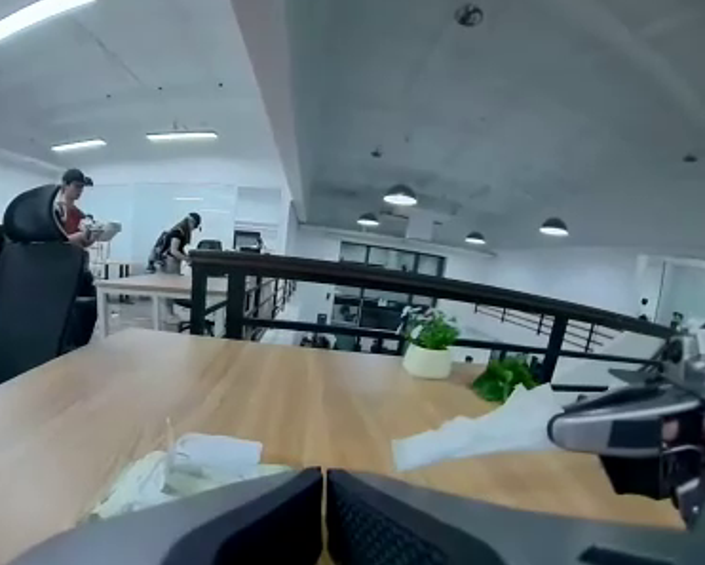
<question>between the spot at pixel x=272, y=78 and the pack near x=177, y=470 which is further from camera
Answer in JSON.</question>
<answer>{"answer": "spot at pixel x=272, y=78"}</answer>
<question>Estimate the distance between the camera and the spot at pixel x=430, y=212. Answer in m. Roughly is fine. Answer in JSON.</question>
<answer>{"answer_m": 7.0}</answer>
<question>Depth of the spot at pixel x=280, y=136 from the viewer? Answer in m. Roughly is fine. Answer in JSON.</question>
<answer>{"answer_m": 2.5}</answer>
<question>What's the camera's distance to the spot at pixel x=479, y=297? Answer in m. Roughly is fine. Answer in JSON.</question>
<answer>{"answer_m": 1.1}</answer>
